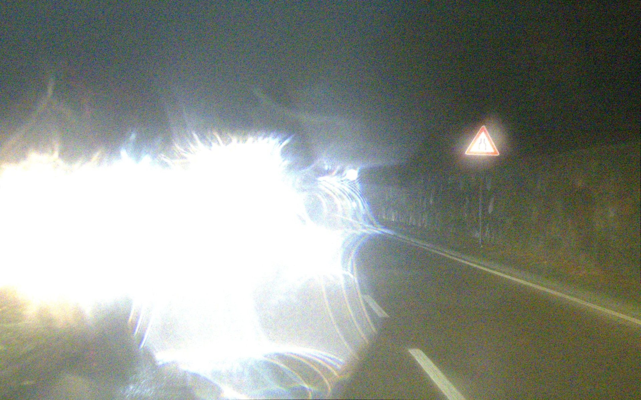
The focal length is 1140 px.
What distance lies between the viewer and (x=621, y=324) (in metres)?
14.0

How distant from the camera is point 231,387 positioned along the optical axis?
9.03 meters

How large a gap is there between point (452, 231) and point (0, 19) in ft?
85.5

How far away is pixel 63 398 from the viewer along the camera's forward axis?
844 cm

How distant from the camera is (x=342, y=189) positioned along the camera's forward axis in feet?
221

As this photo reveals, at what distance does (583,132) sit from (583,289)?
1821 cm

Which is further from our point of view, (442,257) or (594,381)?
(442,257)

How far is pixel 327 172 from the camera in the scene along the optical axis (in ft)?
221

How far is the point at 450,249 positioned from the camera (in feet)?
93.9

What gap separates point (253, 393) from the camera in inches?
347

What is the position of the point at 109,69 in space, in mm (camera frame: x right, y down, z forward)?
(-1904, -1145, 10440)

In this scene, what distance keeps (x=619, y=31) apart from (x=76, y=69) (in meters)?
22.5

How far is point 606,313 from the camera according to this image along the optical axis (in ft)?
47.8

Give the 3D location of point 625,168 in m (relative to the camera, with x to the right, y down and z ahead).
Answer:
(5.12, -0.45, 19.04)

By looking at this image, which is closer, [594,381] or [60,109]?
[594,381]

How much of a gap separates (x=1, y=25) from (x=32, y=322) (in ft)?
11.7

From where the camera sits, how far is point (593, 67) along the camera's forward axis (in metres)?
33.1

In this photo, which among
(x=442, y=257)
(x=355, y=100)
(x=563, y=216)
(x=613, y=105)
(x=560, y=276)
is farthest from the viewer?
(x=355, y=100)

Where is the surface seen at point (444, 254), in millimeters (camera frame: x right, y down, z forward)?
(3151, 1451, 28632)

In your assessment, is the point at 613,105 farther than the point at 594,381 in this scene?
Yes

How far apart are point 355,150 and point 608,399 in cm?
5876

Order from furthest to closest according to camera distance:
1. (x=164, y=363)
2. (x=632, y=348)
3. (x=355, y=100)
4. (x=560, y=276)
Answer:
(x=355, y=100) → (x=560, y=276) → (x=632, y=348) → (x=164, y=363)

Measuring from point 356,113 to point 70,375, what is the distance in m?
58.2
